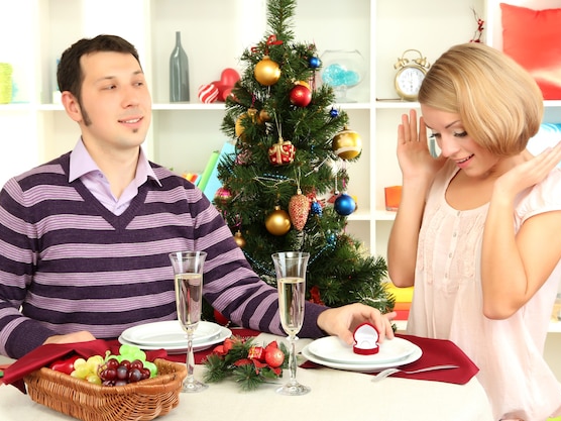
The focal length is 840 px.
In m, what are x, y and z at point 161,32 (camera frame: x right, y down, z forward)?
(-0.56, -0.83, 3.94)

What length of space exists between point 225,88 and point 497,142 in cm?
204

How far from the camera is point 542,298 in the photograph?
198 cm

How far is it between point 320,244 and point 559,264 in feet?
2.42

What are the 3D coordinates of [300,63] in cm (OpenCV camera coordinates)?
(6, -43, 243)

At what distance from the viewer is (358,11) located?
3.89 metres

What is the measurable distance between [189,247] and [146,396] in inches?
32.8

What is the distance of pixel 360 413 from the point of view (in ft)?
4.43

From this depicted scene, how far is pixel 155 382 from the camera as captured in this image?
1.29 m

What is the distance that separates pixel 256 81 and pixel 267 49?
95 mm

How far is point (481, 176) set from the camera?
2081mm

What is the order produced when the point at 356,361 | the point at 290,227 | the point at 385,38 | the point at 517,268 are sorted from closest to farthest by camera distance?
the point at 356,361
the point at 517,268
the point at 290,227
the point at 385,38

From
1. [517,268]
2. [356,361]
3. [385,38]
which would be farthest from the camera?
[385,38]

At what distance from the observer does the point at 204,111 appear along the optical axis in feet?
13.0

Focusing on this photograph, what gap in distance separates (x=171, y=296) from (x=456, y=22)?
7.75 feet

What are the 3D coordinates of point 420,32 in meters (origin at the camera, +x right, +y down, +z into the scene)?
(0.65, -0.82, 3.89)

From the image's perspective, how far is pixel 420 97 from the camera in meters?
2.03

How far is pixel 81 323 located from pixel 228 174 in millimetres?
685

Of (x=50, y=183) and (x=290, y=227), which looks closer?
(x=50, y=183)

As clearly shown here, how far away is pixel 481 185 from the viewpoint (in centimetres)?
206

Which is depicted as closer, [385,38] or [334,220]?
[334,220]

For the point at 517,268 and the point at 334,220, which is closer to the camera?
the point at 517,268

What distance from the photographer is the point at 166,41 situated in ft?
12.9
